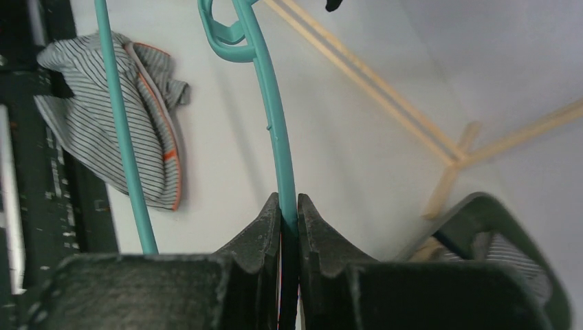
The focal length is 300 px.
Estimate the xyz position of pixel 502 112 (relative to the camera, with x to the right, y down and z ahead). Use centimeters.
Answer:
(42.6, -10.8, 60.0)

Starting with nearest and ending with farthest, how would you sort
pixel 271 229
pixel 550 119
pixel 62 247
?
pixel 271 229 < pixel 62 247 < pixel 550 119

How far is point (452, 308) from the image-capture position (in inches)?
1.25

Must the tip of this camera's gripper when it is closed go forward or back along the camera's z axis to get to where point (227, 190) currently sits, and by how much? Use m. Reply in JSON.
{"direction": "forward", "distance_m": 0.269}

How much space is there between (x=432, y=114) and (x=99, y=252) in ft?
2.054

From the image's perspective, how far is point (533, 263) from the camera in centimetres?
44.9

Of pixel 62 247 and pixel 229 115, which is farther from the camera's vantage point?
pixel 229 115

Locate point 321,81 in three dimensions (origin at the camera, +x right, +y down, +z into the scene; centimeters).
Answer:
(5.2, -15.6, 55.4)

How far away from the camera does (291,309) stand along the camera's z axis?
0.350 ft

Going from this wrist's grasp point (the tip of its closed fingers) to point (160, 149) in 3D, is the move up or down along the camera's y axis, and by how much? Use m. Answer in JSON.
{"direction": "up", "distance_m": 0.037}

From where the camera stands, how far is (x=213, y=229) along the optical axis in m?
0.393

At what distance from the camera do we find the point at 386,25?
2.251ft

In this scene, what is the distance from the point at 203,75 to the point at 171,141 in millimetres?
137

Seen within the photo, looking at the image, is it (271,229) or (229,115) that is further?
(229,115)

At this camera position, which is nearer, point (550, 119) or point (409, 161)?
point (550, 119)

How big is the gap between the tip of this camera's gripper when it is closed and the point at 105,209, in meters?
0.323

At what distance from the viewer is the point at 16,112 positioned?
1.205 feet

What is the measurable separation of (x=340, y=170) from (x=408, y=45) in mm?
397

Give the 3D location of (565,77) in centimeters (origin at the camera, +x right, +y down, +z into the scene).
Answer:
(46.4, -15.0, 50.1)

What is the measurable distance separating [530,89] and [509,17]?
0.140m

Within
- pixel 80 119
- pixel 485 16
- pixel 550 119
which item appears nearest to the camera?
pixel 80 119

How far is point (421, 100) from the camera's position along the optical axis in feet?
2.054

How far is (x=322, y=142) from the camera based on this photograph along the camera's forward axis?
502mm

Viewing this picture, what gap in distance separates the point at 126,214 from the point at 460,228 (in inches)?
20.50

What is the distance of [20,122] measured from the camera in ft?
1.197

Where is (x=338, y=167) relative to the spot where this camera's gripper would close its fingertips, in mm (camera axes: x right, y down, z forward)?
(76, -13, 343)

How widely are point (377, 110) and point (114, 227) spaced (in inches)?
18.63
